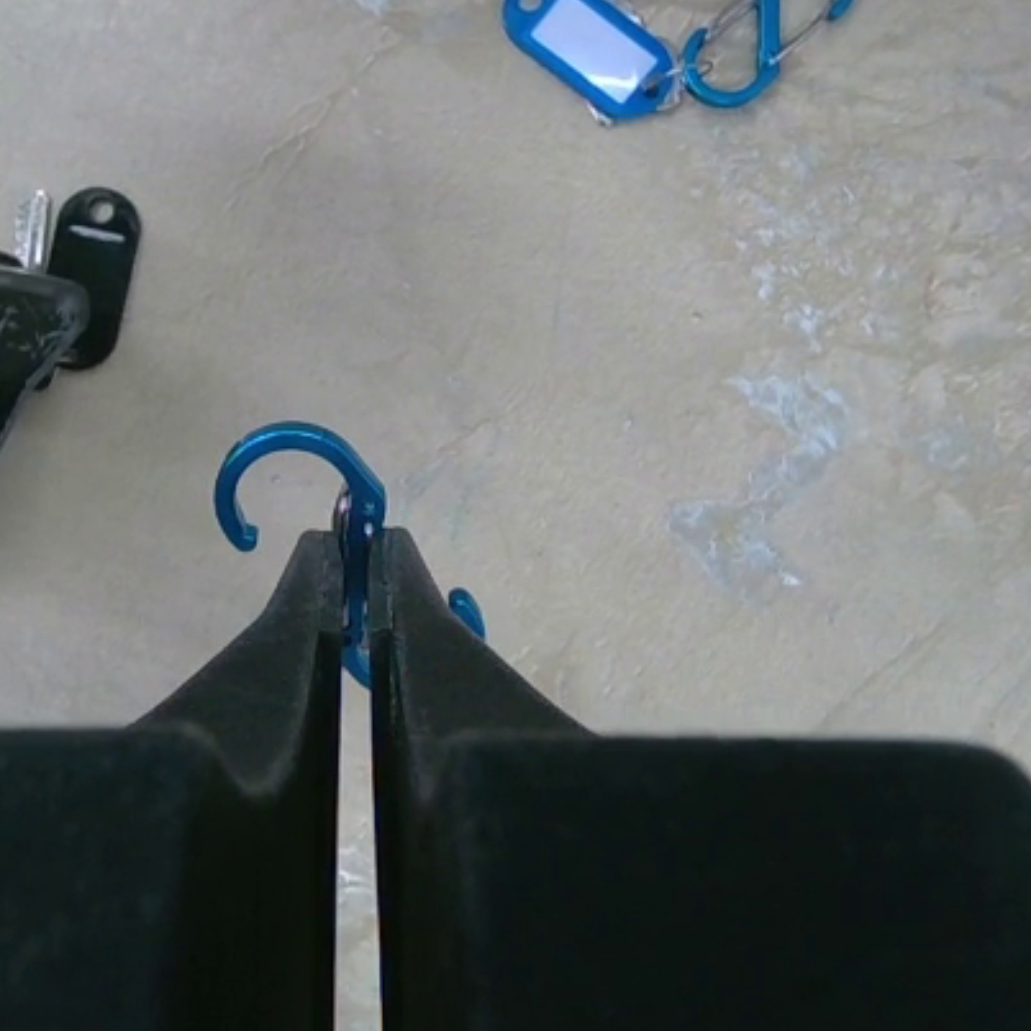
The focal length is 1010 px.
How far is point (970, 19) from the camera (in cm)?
25.3
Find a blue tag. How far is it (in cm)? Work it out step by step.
Location: (609, 57)
Edges: (561, 79), (617, 8)
Apparent span = sqrt((617 - 561)**2 + (79 - 8)**2) = 90 px
Physical span ~ 2.2 cm
Depth = focal length * physical span / apparent span = 1010 * 2.2 / 90 = 24.7 cm
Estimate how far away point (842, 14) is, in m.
0.25
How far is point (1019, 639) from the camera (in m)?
0.26
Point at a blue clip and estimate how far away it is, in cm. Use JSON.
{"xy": [773, 47], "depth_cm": 25.1}
